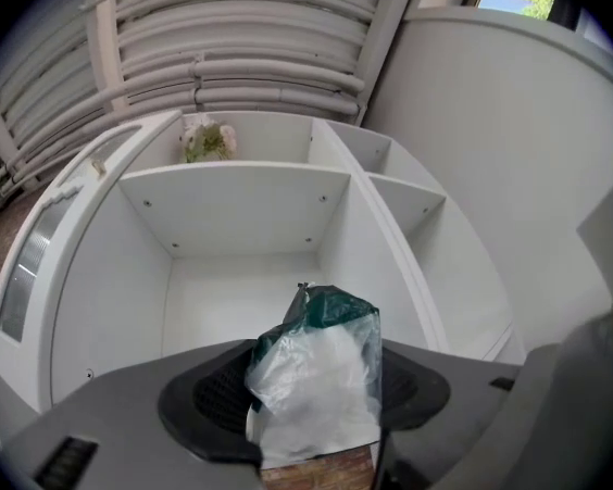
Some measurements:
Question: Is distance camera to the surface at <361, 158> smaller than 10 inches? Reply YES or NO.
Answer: NO

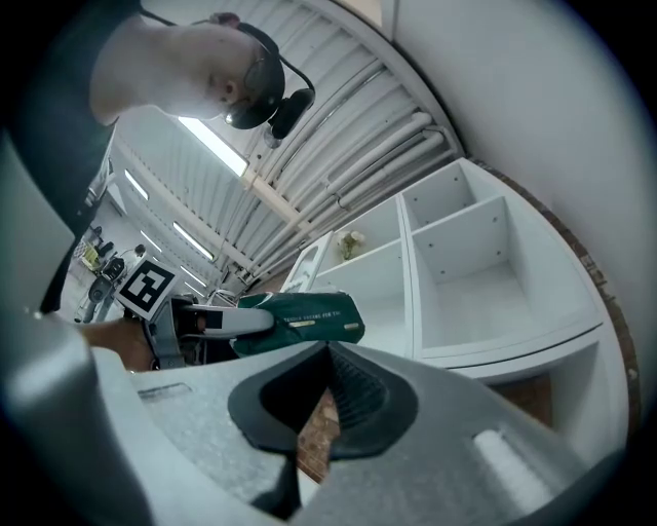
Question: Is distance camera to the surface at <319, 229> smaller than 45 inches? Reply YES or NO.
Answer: NO

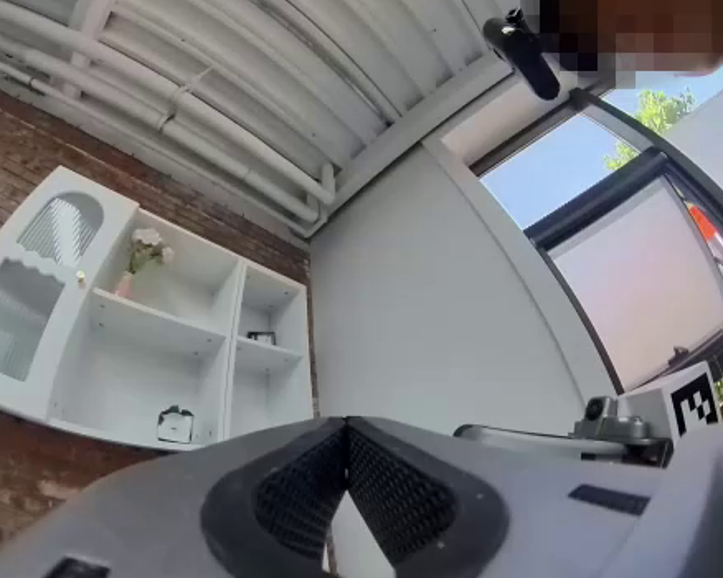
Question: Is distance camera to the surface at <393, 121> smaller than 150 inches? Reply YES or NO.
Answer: YES

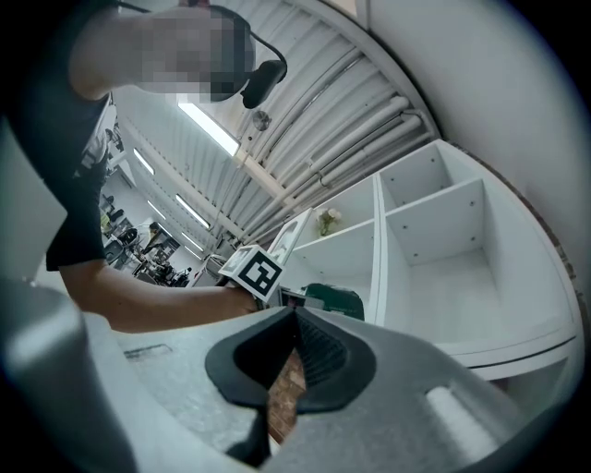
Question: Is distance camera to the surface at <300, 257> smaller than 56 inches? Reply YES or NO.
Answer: YES

